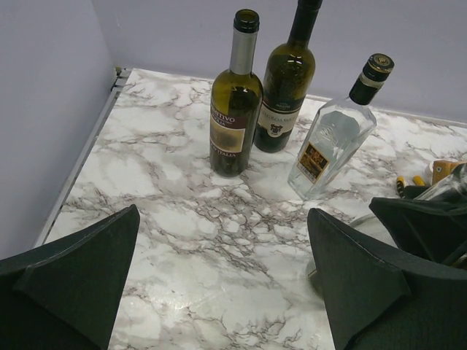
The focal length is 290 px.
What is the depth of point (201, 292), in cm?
43.7
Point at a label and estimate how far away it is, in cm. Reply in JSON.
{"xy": [311, 164], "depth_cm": 45.2}
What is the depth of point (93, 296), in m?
0.102
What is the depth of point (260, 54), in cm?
61.4
